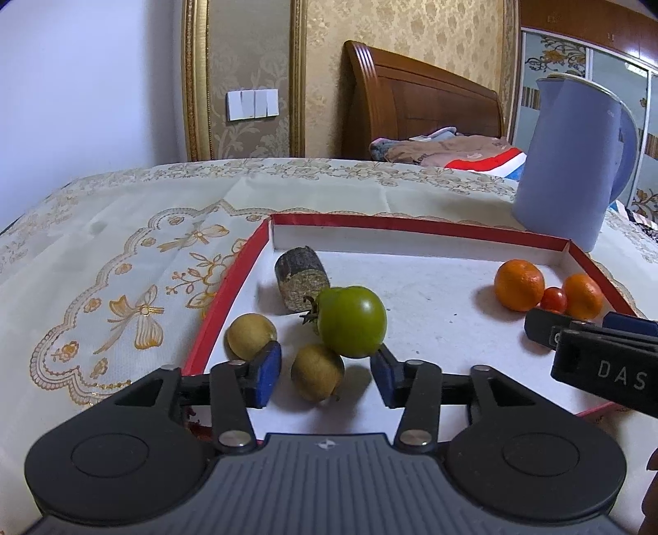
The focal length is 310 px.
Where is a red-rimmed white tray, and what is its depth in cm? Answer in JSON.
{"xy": [430, 272], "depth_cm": 25.4}
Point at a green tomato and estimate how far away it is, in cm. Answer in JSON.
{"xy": [350, 315], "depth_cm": 13.4}
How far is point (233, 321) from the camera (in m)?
0.170
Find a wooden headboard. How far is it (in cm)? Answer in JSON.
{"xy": [403, 97], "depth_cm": 117.1}
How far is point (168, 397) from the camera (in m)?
0.072
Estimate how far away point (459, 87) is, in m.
1.493
